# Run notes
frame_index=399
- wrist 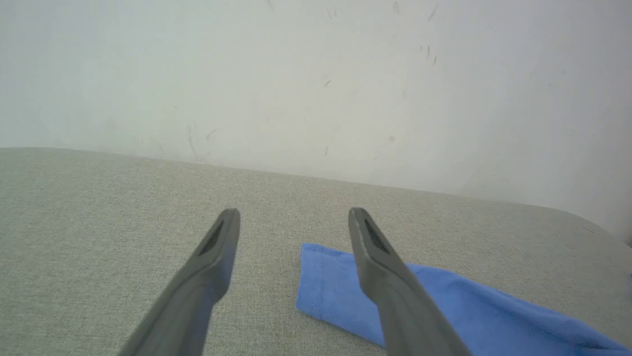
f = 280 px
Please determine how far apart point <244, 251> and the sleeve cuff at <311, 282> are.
6.8 centimeters.
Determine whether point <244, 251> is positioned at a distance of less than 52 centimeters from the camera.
Yep.
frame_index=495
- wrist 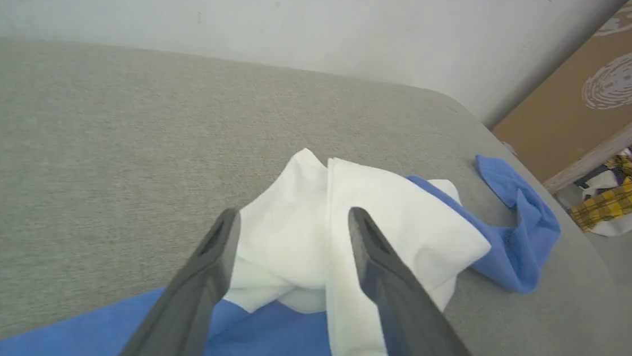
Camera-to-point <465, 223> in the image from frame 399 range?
36.9 centimeters.
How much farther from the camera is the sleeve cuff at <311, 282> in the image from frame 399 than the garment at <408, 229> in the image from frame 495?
4.9 centimeters.
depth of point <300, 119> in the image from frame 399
53.2 centimeters.
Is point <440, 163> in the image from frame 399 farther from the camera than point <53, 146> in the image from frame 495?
Yep.
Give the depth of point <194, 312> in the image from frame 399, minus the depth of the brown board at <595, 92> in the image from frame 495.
-70.2 centimeters.
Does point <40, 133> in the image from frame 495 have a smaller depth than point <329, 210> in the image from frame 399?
Yep.
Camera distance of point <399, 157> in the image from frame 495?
34.8 centimeters.
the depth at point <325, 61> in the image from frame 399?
47.9 centimeters.
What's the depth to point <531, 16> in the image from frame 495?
71.4 centimeters.
